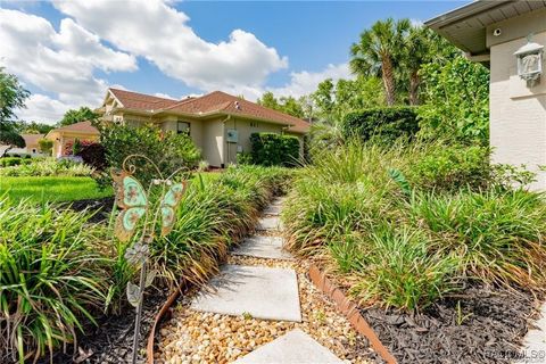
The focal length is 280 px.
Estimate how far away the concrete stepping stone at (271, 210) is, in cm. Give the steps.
Opposite edges: (265, 209), (280, 211)
Real size: about 32.4 cm
Size in pixels = sqrt((280 - 265)^2 + (211 - 209)^2) = 15 px
Depth = focal length * real size / size in pixels = 280 * 32.4 / 15 = 604.8 cm
